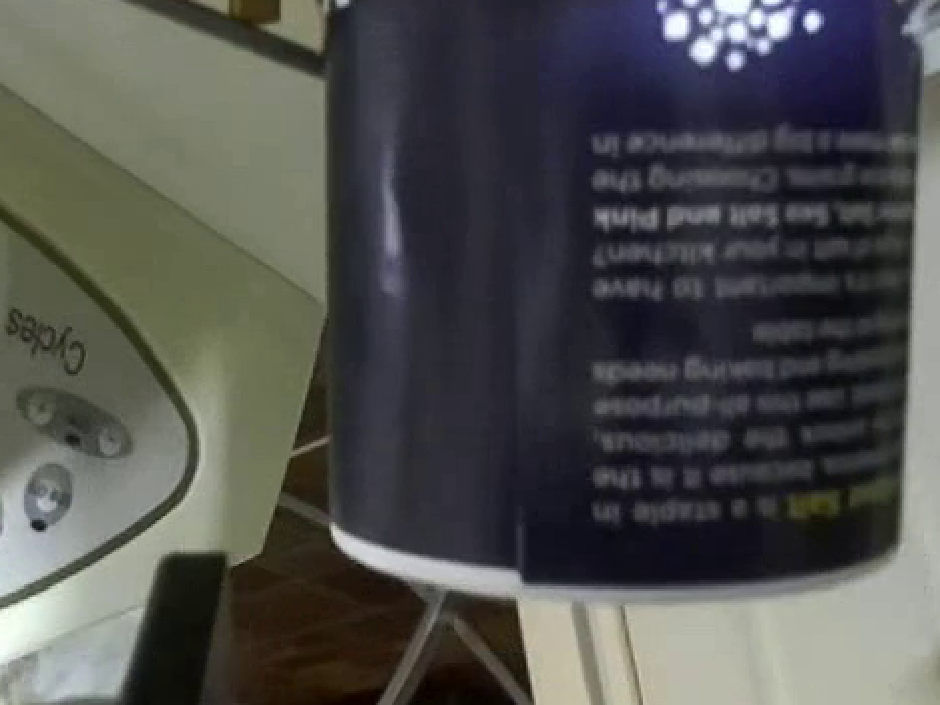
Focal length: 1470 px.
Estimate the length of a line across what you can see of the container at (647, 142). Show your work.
Real span ≈ 7.7 cm
Edge pixels: (330, 142), (914, 142)
Span in the image = 914 - 330 = 584 px
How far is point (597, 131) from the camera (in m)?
0.177
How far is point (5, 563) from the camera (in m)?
0.404
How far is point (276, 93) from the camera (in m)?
0.398
